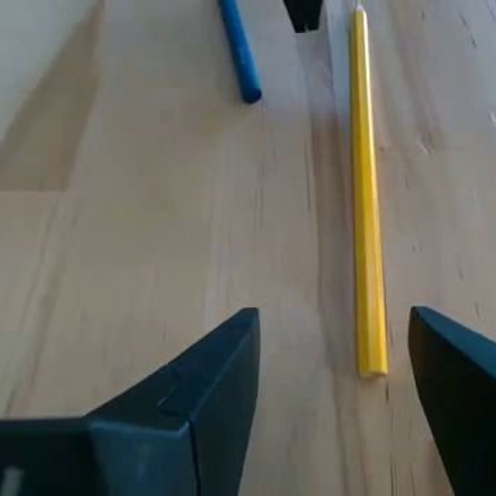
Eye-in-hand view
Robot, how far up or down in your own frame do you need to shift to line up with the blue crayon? In the tool frame, the up-or-down offset from the tool line to the blue crayon is 6.1 centimeters up.
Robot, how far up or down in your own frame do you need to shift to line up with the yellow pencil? In the tool frame, the up-or-down offset from the tool line to the yellow pencil is 1.2 centimeters up.
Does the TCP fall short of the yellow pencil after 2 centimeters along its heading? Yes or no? yes
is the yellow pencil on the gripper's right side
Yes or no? yes
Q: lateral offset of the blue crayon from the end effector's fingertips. The lateral shift required before the jaws line up with the blue crayon is 3.2 centimeters left.
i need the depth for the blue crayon The distance between the lens and the blue crayon is 17.3 centimeters.
